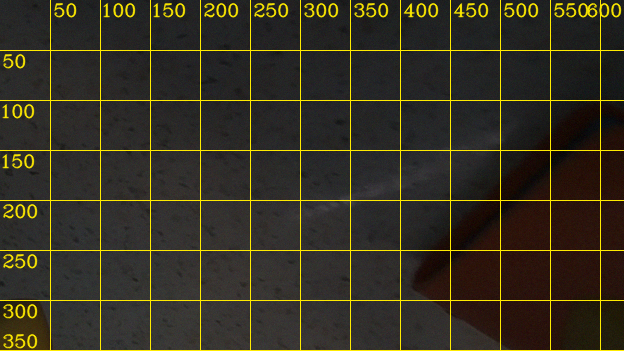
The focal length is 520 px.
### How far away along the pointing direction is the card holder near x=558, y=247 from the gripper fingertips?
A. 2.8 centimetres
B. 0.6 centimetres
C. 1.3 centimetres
A. 2.8 centimetres

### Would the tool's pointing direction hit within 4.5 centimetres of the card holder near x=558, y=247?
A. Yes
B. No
B. No

